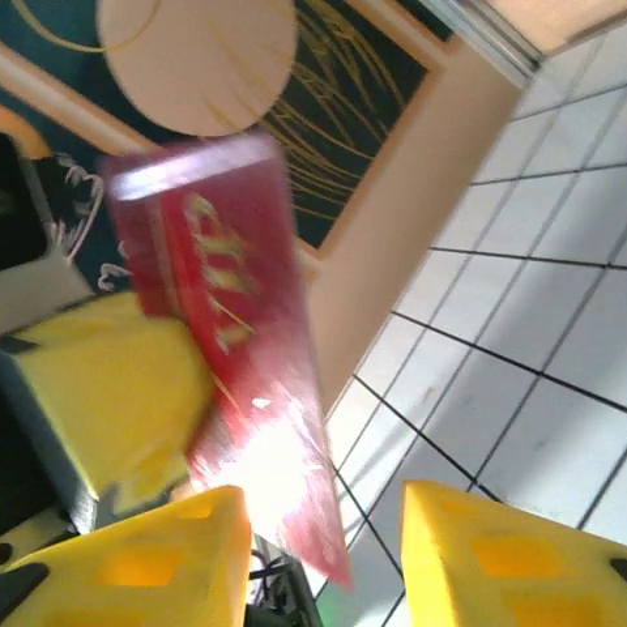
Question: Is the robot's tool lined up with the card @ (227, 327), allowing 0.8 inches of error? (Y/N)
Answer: N

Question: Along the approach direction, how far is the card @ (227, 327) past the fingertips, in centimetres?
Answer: Something like 1.6 centimetres.

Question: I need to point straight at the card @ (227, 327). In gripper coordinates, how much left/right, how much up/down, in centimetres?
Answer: It's 1.8 centimetres left and 2.9 centimetres up in the gripper's frame.

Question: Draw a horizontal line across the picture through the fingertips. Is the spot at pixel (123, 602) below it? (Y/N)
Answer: Y.

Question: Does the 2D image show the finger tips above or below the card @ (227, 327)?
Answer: The finger tips appear below the card @ (227, 327) in the 2D image.

